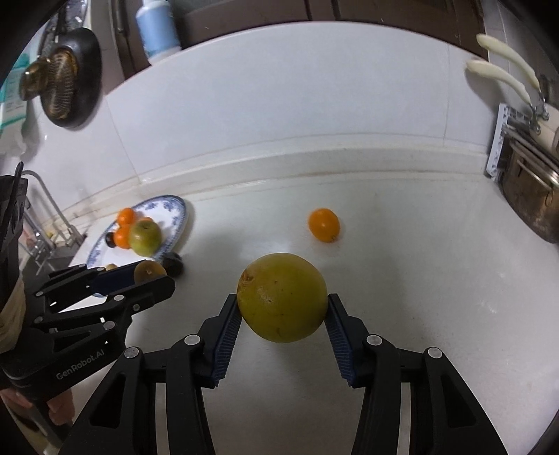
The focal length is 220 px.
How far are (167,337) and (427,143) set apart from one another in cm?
46.3

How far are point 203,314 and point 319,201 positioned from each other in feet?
0.664

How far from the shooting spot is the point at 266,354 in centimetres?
15.5

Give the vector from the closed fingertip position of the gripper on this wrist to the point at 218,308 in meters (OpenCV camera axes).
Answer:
(-0.062, 0.029, 0.062)

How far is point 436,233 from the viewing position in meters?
0.213

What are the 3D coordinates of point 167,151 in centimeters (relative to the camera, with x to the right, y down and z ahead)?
(-20.5, -15.7, 31.9)

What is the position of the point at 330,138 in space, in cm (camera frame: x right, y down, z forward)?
(7.4, -15.8, 30.4)

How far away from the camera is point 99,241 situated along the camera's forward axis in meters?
0.298

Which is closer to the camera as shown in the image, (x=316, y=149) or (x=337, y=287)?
(x=337, y=287)

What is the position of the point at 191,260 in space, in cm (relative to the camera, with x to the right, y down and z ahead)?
(-11.0, 2.4, 24.3)

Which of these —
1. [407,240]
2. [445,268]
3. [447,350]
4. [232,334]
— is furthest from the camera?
[407,240]

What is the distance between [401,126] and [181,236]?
38.2 cm

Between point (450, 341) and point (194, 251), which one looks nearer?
point (450, 341)

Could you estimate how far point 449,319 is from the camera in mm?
141

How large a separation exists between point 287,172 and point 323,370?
0.286 meters

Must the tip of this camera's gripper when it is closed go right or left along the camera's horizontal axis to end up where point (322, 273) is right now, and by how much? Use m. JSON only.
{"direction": "right", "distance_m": 0.038}

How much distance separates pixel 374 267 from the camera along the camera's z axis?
198 millimetres

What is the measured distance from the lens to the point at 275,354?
0.154 meters

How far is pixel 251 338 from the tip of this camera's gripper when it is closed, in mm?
66

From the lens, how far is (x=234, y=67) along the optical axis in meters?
0.226

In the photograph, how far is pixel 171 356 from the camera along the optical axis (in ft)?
0.206

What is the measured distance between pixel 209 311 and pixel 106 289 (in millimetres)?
100

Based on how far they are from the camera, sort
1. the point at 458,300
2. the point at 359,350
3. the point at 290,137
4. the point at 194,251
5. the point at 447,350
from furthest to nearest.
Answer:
1. the point at 290,137
2. the point at 194,251
3. the point at 458,300
4. the point at 447,350
5. the point at 359,350

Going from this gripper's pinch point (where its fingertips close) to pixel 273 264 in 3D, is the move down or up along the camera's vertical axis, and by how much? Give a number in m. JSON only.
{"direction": "up", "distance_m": 0.025}

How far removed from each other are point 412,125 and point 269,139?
241 millimetres

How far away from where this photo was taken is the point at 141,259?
256 millimetres

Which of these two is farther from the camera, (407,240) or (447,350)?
(407,240)
